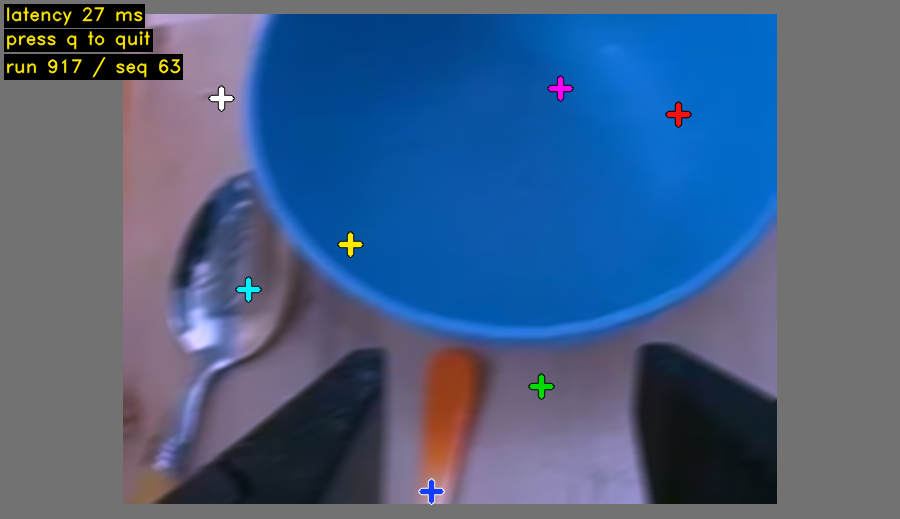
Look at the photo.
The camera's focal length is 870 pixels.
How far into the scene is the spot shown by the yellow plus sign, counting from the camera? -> About 24 cm from the camera.
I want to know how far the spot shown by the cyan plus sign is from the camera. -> I'd estimate 27 cm.
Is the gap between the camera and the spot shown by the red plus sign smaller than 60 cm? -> Yes.
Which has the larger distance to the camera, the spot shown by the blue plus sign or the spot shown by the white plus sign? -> The more distant is the spot shown by the white plus sign.
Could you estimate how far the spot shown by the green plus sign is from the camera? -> Somewhere near 27 cm.
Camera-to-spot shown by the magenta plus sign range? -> Estimated at 30 cm.
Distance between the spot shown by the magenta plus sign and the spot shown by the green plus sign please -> I'd say 10 cm.
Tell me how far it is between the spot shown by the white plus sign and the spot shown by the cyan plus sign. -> They're about 9 cm apart.
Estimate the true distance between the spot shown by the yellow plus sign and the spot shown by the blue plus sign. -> Somewhere around 8 cm.
